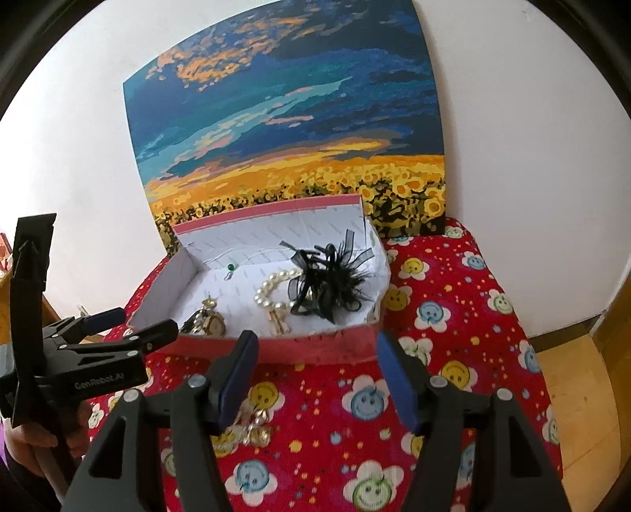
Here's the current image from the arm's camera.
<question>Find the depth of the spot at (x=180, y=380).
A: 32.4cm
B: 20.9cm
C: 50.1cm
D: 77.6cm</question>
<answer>B</answer>
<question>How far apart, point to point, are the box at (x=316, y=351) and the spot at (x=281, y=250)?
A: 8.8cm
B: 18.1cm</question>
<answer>B</answer>
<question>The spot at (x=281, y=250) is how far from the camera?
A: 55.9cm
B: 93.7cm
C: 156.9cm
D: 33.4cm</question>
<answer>D</answer>
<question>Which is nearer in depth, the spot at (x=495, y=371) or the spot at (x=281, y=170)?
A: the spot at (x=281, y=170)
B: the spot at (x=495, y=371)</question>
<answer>B</answer>
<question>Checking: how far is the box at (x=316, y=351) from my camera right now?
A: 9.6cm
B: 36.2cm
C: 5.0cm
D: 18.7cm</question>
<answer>D</answer>
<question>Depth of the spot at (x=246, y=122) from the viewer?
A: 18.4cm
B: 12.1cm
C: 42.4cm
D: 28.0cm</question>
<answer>D</answer>
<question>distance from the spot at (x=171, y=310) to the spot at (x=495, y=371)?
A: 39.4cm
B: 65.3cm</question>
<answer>A</answer>
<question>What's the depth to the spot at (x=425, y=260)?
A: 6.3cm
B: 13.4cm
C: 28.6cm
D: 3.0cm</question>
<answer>C</answer>
